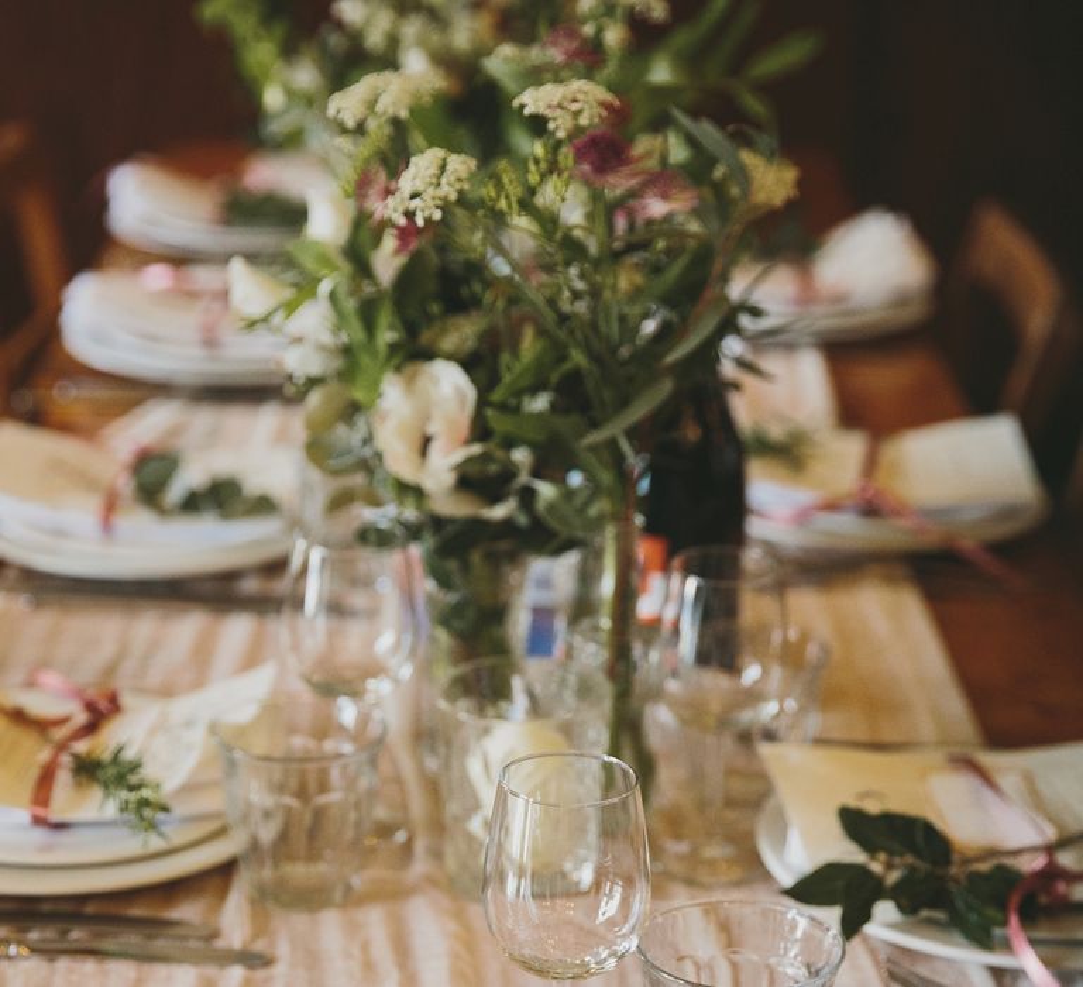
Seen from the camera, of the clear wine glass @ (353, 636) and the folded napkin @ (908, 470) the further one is the folded napkin.
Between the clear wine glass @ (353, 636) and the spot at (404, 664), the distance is 0.04 m.
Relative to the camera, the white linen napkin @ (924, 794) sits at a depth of 1.57 m.
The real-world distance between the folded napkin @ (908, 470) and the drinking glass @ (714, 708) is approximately 0.58 m.
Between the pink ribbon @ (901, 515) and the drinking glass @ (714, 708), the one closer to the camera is the drinking glass.
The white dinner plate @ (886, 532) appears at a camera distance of 2.01 m.
